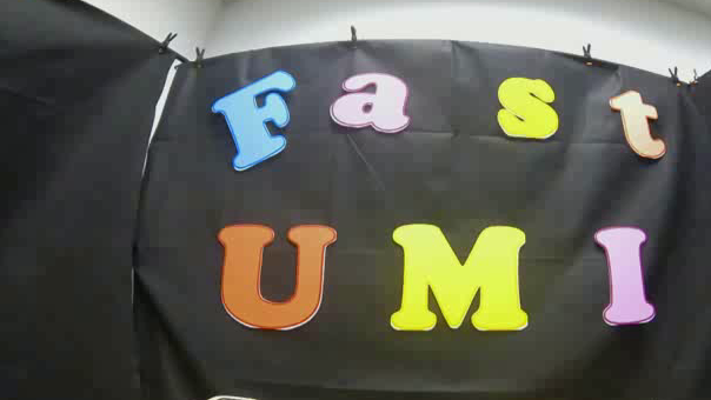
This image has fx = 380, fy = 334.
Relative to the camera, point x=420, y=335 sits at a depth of 29.7 in.
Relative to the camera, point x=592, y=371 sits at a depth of 25.9 in.
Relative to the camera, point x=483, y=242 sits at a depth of 32.7 in.
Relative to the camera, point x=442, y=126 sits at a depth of 38.9 in.
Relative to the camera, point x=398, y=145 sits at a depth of 38.3 in.
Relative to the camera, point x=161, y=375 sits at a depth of 30.5 in.
